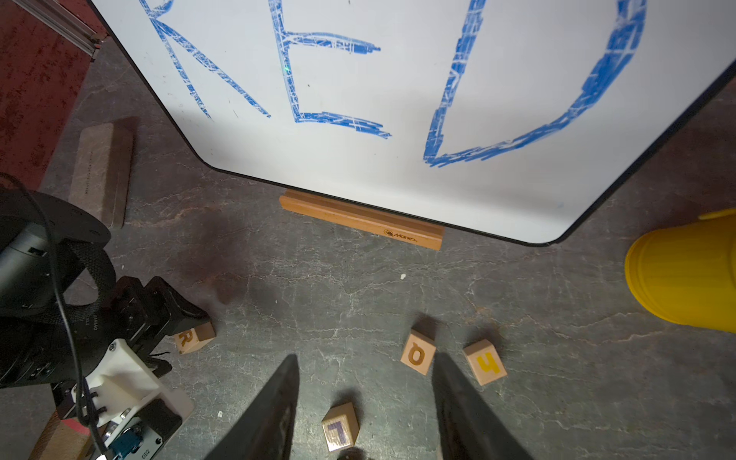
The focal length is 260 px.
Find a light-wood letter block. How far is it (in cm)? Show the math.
Position in the image: (481, 355)
Endpoints: (471, 368), (498, 355)
Span in pixels = sqrt((498 - 471)**2 + (368 - 355)**2) = 30 px
Real span ~ 3.0 cm
Distance from the camera = focal length * real span / span in pixels = 260 * 3.0 / 30 = 26.0 cm
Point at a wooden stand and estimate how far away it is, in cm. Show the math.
Position in the image: (404, 229)
Endpoints: (281, 196), (442, 239)
Span in pixels = sqrt((442 - 281)**2 + (239 - 196)**2) = 167 px
Real span ~ 18.8 cm
Distance from the camera = focal length * real span / span in pixels = 260 * 18.8 / 167 = 29.3 cm
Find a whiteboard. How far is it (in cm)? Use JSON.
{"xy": [471, 114], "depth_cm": 17.7}
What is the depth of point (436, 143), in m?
0.20
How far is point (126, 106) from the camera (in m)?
0.46
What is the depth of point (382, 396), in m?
0.30
